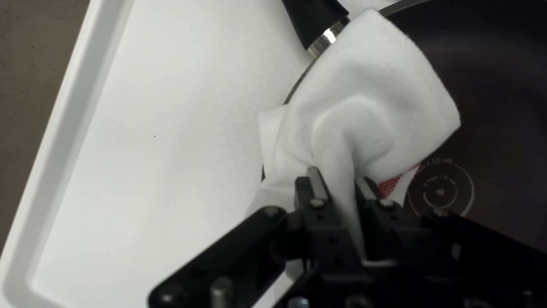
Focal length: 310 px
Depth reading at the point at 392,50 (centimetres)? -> 15
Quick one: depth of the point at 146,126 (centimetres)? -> 32
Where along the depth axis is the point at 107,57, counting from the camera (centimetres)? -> 32
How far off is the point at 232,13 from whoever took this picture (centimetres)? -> 30
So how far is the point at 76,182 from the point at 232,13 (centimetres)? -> 24
